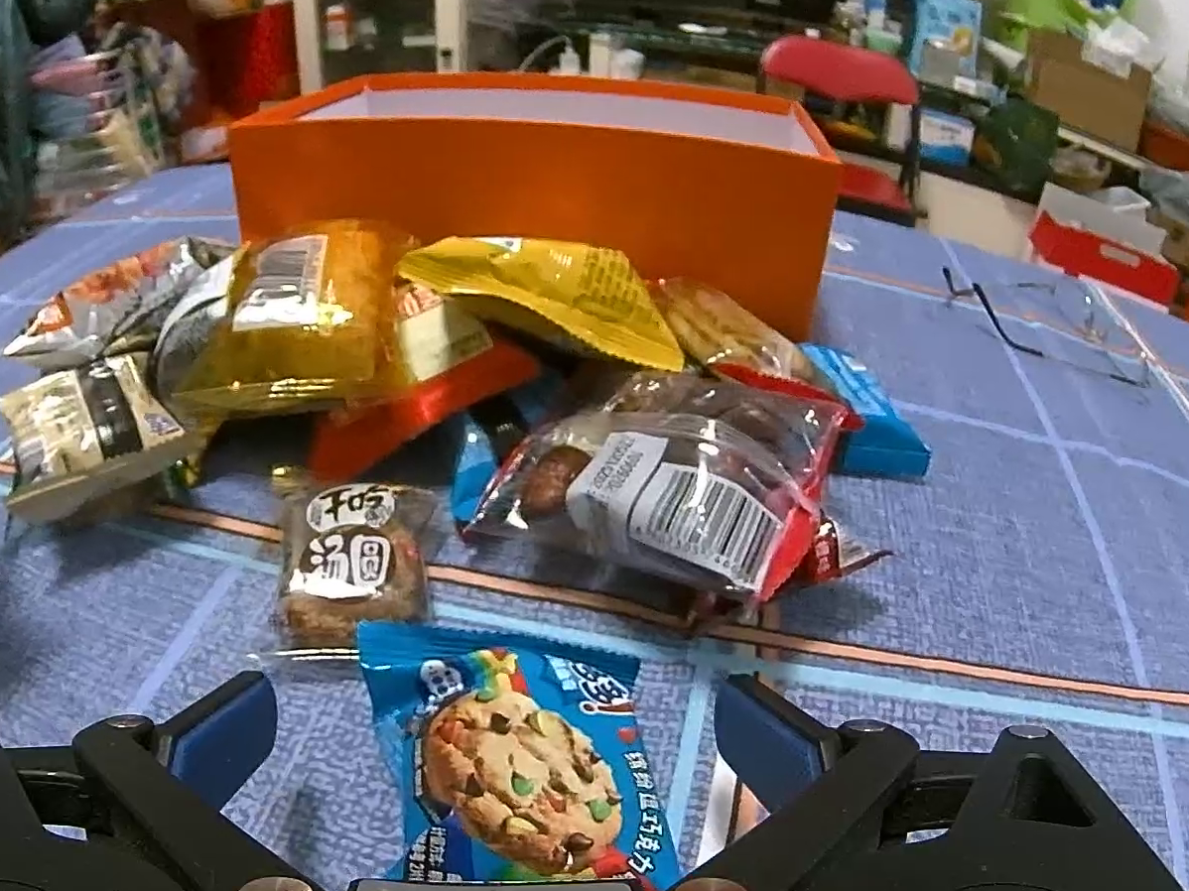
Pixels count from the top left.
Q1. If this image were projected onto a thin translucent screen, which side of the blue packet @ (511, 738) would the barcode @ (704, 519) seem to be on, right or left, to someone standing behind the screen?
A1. left

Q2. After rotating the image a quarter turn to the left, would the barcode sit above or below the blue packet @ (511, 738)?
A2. above

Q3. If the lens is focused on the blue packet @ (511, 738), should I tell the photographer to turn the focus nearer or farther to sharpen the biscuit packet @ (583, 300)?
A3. farther

